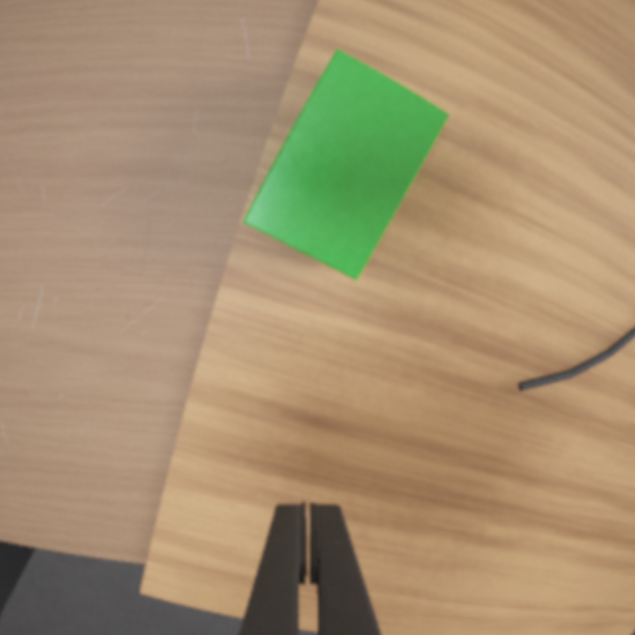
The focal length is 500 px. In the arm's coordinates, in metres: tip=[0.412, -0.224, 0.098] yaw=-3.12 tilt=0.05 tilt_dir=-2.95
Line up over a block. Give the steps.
Block: pixel (347, 165)
Where the gripper would land: (296, 399)
Offset right in the image ≈ 0.012 m
Offset up in the image ≈ 0.085 m
Image right, in the arm's axes = (cos(yaw), sin(yaw)) = (cos(-3.12), sin(-3.12)) = (-1.000, -0.022)
Image up, in the arm's axes = (-sin(yaw), cos(yaw)) = (0.022, -1.000)
Move = offset right × image right + offset up × image up = 0.012 × (-1.000, -0.022) + 0.085 × (0.022, -1.000) = (-0.010, -0.085) m
New position = tip + move = (0.412, -0.224) + (-0.010, -0.085) = (0.402, -0.309) m
Length of the move = √((-0.010)² + (-0.085)²) = 0.086 m
Lined up before moving (within 0.02 m)? 0.086 ≥ 0.02, so no
